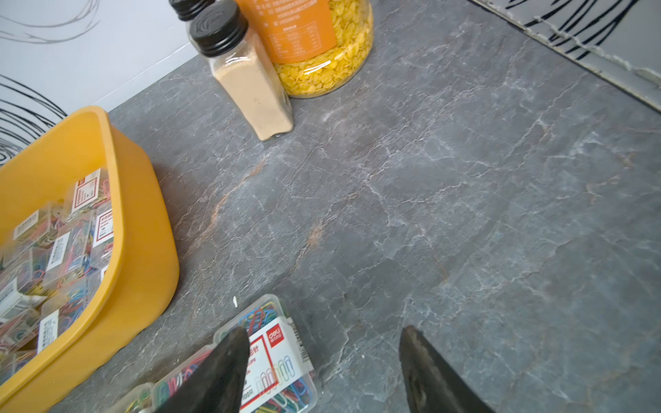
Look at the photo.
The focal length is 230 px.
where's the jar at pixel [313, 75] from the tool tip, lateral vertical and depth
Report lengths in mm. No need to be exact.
left: 13 mm; up: 94 mm; forward: 199 mm
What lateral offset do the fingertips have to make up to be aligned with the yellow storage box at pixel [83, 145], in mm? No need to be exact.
left: 283 mm
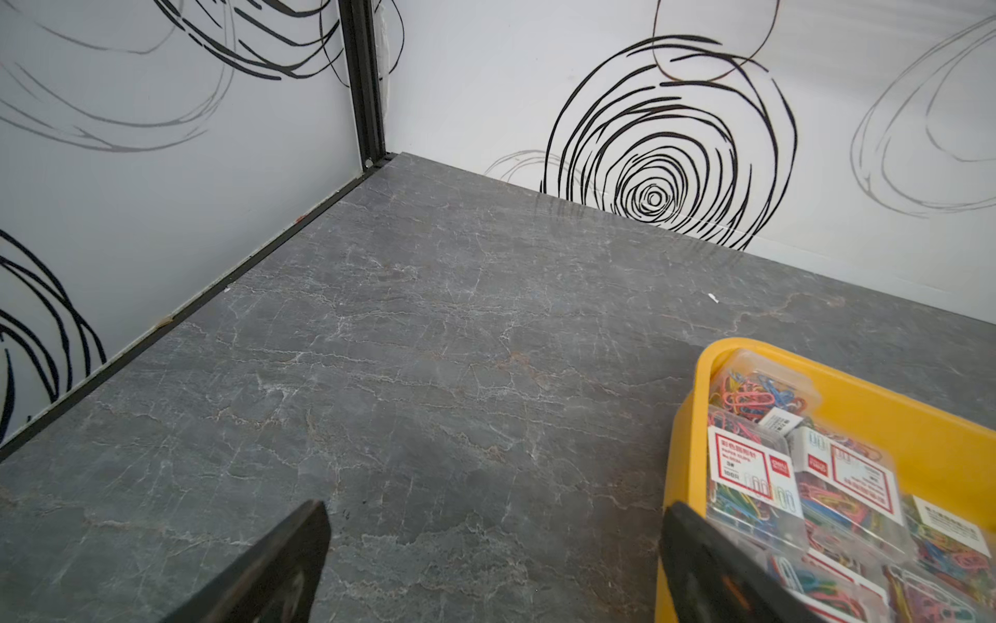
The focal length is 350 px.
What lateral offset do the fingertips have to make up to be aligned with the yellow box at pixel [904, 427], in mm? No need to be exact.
right: 271 mm
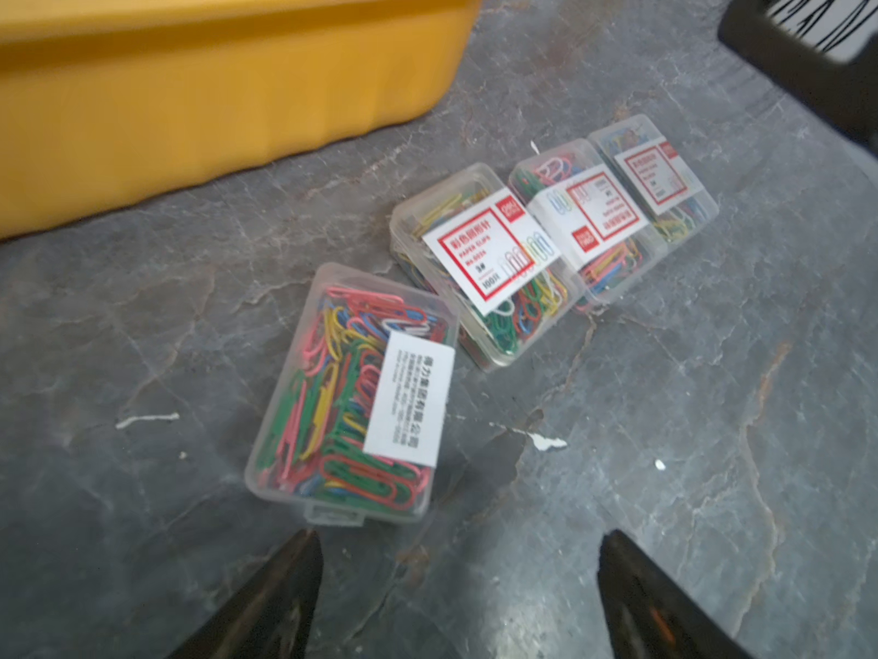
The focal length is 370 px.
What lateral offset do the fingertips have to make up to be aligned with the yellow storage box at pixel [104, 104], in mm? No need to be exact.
left: 87 mm
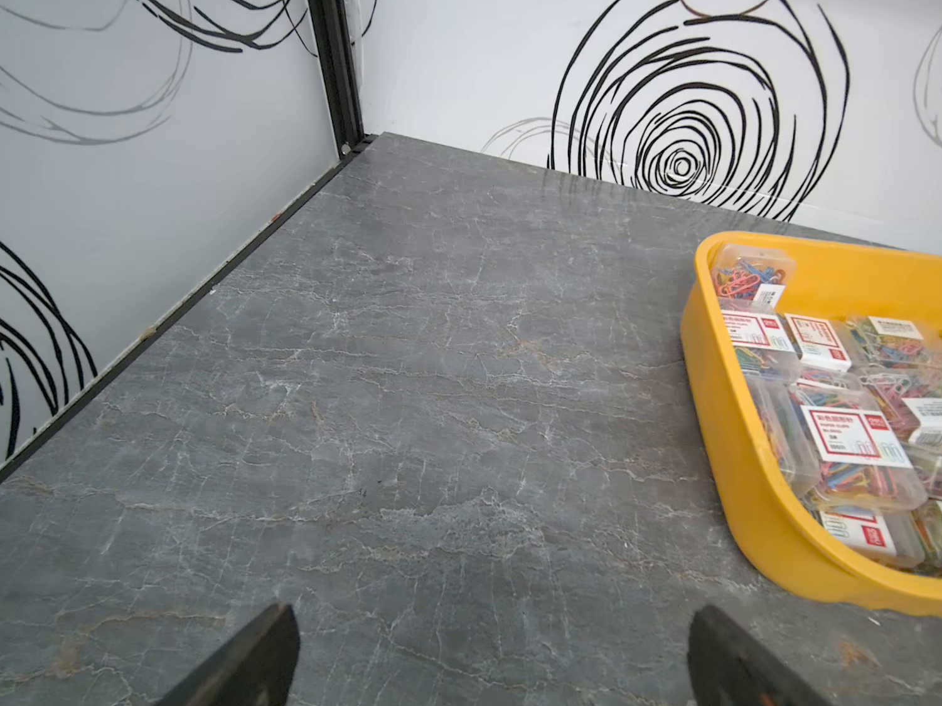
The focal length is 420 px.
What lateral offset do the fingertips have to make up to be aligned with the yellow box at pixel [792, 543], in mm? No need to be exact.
right: 140 mm
